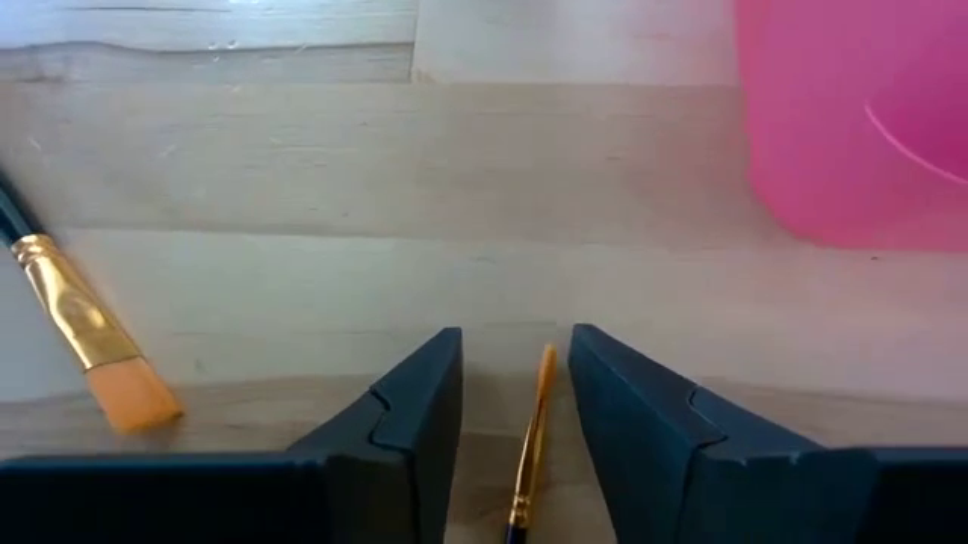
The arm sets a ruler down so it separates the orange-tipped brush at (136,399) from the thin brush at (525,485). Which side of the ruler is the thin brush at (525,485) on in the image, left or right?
right
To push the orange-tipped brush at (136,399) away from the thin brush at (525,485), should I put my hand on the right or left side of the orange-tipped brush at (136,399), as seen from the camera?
right
